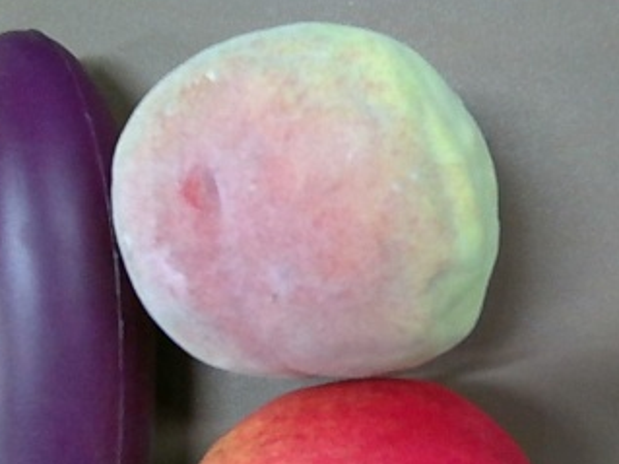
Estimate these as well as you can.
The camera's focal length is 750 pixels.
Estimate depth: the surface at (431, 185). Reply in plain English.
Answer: The depth at the surface at (431, 185) is 132mm.
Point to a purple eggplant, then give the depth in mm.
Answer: (47, 400), 179mm
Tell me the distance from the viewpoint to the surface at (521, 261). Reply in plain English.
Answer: The camera sees the surface at (521, 261) at a depth of 181mm.
